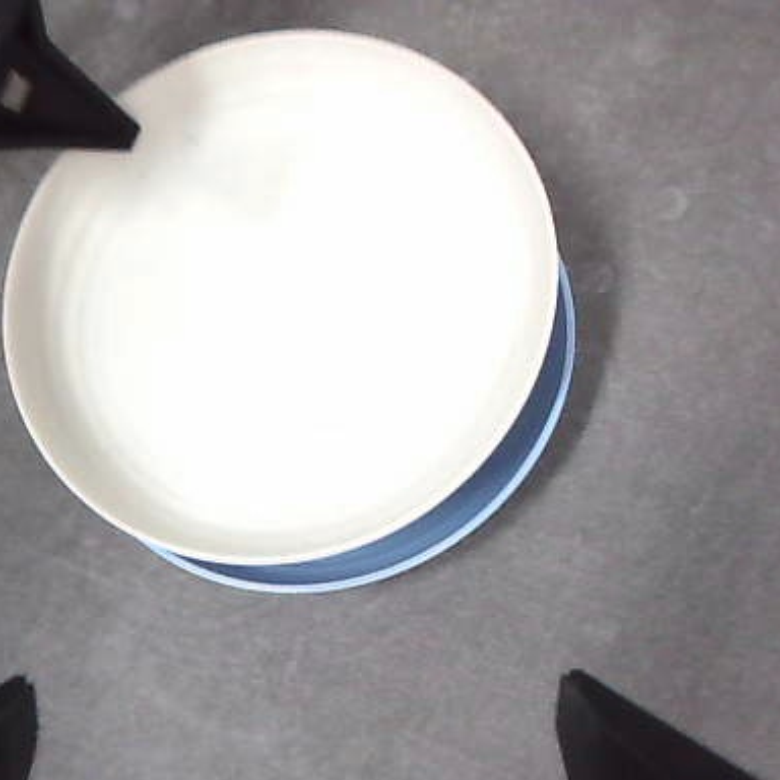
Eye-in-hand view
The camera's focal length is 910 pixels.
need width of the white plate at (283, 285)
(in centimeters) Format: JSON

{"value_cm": 20.1}

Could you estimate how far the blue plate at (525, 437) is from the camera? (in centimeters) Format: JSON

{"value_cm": 32.8}

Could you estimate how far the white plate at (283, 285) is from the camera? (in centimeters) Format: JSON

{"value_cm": 36.7}

